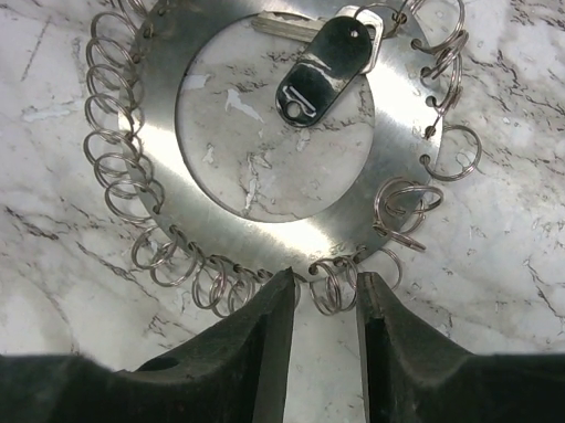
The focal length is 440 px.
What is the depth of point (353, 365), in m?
0.192
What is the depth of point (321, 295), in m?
0.189
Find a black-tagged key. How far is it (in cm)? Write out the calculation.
Location: (338, 52)
Edge pixels: (287, 122), (361, 23)
Apparent size = √((361 − 287)² + (122 − 23)²) = 124 px
True size ≈ 4.9 cm
Distance = focal length × true size / apparent size = 440 × 4.9 / 124 = 17.4 cm
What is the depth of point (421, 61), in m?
0.173
